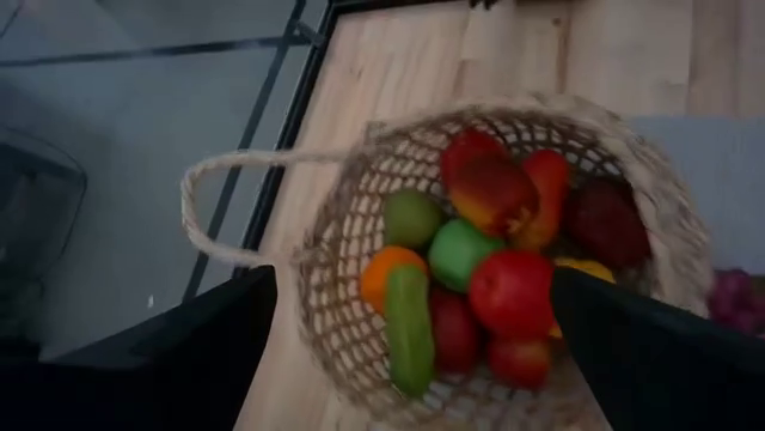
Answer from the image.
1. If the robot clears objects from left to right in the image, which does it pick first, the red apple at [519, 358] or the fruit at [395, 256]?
the fruit
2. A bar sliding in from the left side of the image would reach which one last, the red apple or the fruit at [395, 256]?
the red apple
